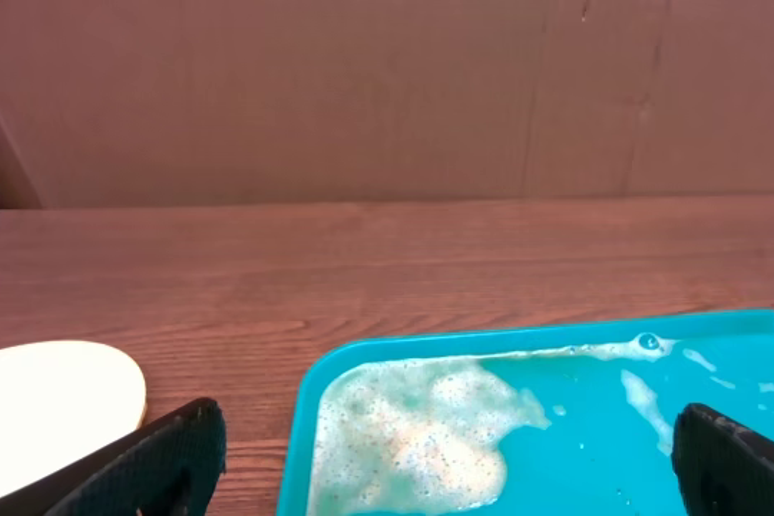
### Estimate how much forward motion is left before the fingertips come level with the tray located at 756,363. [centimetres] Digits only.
21.3

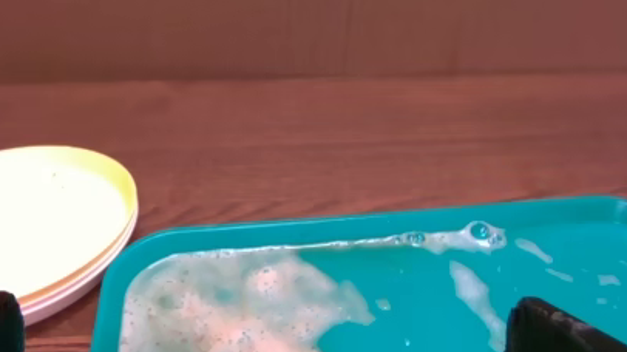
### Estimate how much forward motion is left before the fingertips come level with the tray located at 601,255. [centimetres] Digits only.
21.4

